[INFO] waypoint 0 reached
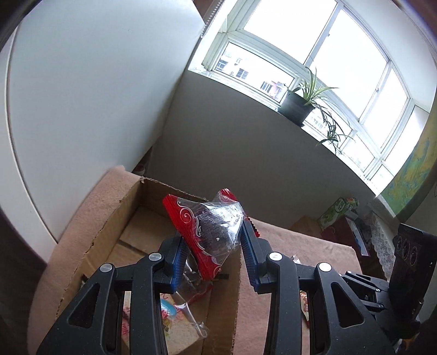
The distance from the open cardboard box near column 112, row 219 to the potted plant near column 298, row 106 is 744 millimetres.
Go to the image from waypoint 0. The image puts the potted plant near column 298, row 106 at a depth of 607 millimetres.
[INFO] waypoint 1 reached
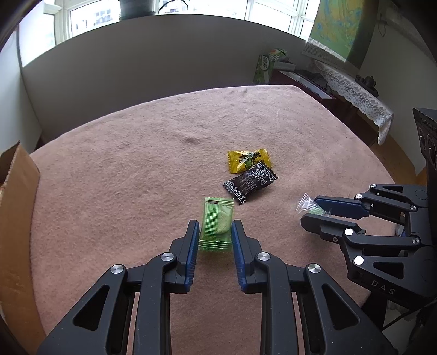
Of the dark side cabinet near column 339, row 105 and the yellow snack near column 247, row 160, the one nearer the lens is the yellow snack.
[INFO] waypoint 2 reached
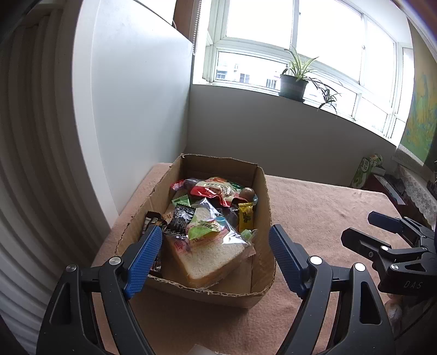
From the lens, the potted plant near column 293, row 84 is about 645 millimetres away.
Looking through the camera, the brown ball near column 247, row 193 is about 285 millimetres away.
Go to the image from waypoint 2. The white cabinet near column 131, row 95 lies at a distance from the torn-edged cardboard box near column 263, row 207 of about 307 millimetres.
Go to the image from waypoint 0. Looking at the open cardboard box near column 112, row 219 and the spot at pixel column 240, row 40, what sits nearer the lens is the open cardboard box near column 112, row 219.
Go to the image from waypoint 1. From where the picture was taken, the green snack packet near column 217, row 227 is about 121 millimetres away.
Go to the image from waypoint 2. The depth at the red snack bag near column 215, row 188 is 281 millimetres.
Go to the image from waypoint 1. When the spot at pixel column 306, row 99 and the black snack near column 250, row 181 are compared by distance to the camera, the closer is the black snack near column 250, row 181.
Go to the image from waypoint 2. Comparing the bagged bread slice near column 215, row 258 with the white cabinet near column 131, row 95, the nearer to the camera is the bagged bread slice.
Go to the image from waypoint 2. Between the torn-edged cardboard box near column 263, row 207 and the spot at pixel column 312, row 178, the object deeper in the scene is the spot at pixel column 312, row 178.
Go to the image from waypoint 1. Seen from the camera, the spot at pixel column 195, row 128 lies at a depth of 217 millimetres.
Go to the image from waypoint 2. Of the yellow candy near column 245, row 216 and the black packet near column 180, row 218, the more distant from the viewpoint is the yellow candy.
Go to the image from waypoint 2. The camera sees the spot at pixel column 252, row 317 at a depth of 147 millimetres.
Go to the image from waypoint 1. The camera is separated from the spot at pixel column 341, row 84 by 736 millimetres.
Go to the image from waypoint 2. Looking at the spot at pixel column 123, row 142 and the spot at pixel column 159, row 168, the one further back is the spot at pixel column 159, row 168.
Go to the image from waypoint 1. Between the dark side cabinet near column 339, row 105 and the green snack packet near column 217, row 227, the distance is 1408 millimetres.
